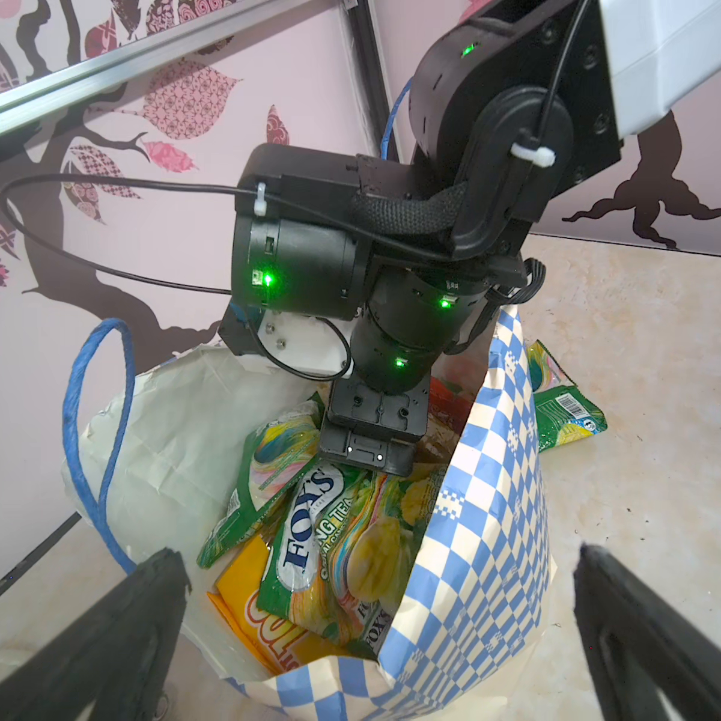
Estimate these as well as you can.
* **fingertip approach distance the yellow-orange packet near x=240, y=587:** 135 mm
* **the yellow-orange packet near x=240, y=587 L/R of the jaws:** left
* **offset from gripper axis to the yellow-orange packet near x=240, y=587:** left by 102 mm; down by 207 mm
